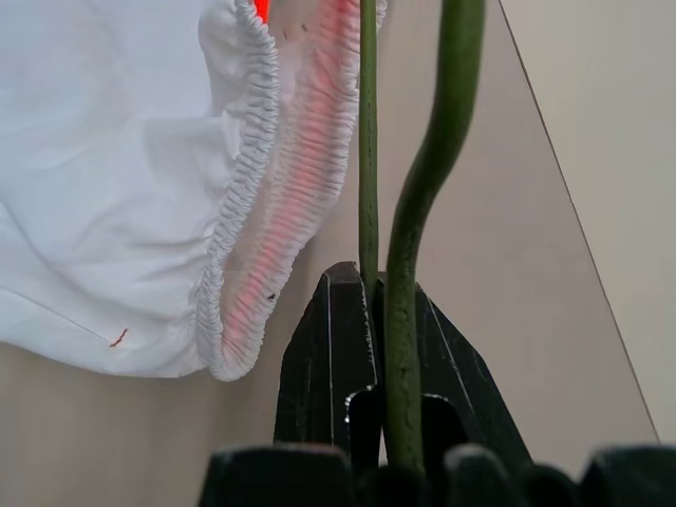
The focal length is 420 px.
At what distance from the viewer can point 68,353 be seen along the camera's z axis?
149mm

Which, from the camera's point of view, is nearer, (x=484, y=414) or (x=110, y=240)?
(x=484, y=414)

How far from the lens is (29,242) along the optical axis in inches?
5.61

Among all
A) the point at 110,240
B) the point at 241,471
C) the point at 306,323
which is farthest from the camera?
the point at 110,240

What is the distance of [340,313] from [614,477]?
0.041 meters

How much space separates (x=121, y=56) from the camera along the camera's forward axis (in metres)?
0.178

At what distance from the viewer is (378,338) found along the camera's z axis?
7.1 cm

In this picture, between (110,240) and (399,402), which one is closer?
(399,402)

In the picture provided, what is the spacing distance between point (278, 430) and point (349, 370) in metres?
0.013

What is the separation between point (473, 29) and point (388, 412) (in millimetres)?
56

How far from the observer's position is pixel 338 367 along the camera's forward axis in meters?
0.061

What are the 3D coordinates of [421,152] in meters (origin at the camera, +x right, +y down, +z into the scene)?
(0.013, -0.015, 0.061)

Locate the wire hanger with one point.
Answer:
(365, 158)

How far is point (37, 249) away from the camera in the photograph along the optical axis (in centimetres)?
14.3

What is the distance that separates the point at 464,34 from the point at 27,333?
171 millimetres

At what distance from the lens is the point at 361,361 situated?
6.3cm

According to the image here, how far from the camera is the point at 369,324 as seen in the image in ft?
0.223

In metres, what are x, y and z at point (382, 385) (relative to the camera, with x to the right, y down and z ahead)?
(0.007, 0.020, 0.062)
